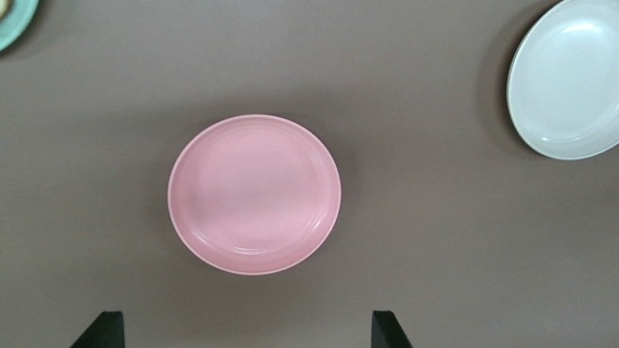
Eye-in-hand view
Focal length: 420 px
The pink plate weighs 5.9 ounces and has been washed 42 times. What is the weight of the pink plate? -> 5.9 ounces
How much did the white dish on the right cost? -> Can't tell from the photo
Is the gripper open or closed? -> It is open
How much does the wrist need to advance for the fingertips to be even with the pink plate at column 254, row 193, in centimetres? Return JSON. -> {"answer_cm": 34.3}
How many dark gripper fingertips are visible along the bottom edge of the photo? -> There are two dark fingertips visible.
